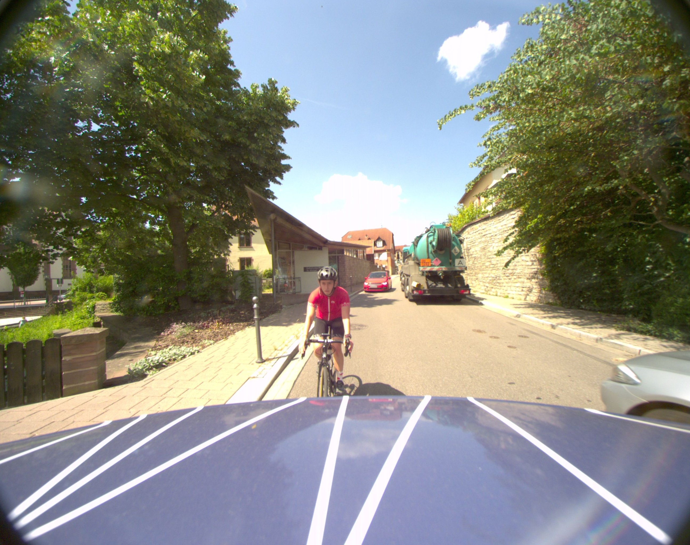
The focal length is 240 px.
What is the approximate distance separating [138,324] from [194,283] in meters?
2.32

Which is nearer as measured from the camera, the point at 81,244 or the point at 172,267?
the point at 172,267

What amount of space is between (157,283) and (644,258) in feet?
48.0

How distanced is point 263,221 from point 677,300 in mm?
12843

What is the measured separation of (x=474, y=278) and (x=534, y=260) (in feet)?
15.1

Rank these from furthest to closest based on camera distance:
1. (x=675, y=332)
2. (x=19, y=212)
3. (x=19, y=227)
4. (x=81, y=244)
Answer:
(x=81, y=244) > (x=19, y=227) > (x=19, y=212) > (x=675, y=332)

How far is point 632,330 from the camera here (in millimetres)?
5111

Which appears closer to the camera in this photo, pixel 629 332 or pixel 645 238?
pixel 629 332

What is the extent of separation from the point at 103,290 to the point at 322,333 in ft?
61.0

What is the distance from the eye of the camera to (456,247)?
8.53 m

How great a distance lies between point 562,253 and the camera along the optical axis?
7.65 metres

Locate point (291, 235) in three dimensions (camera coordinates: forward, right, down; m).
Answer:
(13.88, -3.16, -2.25)

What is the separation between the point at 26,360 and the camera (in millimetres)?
2742

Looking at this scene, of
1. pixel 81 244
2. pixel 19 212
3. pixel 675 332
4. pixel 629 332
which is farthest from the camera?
pixel 81 244

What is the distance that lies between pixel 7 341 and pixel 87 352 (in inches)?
567

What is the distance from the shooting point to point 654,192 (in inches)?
206

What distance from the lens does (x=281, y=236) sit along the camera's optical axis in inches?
570

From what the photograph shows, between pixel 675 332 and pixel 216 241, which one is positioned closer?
pixel 675 332

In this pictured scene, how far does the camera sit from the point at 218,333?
631 cm

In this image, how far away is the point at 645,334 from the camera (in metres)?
4.90

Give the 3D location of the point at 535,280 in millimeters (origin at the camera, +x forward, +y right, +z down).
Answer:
(9213, 7195, 199)

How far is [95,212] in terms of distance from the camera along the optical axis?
10300 mm

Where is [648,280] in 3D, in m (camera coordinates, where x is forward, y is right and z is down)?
(5.22, 6.50, 0.10)
